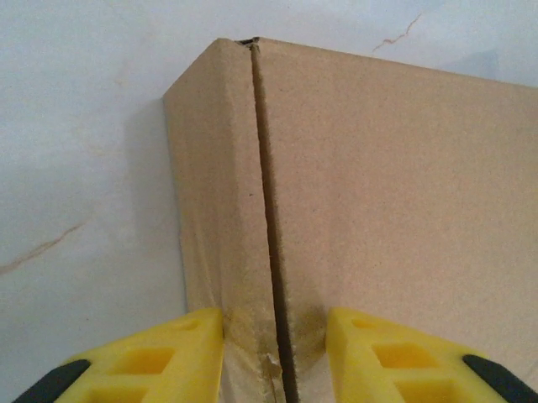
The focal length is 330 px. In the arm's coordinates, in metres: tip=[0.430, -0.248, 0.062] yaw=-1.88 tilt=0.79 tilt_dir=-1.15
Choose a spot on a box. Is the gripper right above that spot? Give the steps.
Box: pixel (378, 168)
Where the gripper would land: (275, 323)
Offset right in the picture: about 0.034 m
Offset up in the picture: about 0.045 m
Picture right, in the arm's axes = (cos(yaw), sin(yaw)) = (cos(-1.88), sin(-1.88)) = (-0.304, -0.953)
Picture up, in the arm's axes = (-sin(yaw), cos(yaw)) = (0.953, -0.304)
Move = offset right * picture right + offset up * picture up = 0.034 * (-0.304, -0.953) + 0.045 * (0.953, -0.304) = (0.033, -0.046) m
Goal = tip + move = (0.430, -0.248) + (0.033, -0.046) = (0.463, -0.294) m
Length of the move = sqrt(0.033^2 + (-0.046)^2) = 0.057 m
Lined up (within 0.02 m)? 0.057 >= 0.02, so no
